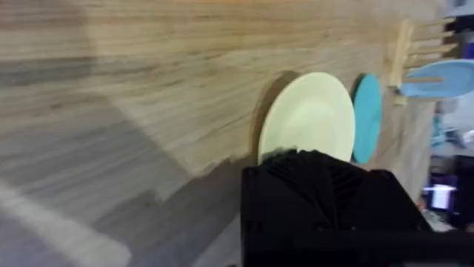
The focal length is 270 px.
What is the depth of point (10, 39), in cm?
8.7
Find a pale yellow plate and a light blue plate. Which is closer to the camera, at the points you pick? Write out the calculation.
Pale yellow plate: pixel (309, 121), depth ≈ 21.2 cm
Light blue plate: pixel (367, 99), depth ≈ 34.9 cm
Depths: 21.2 < 34.9
Answer: pale yellow plate
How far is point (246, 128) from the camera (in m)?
0.181
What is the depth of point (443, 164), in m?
2.105
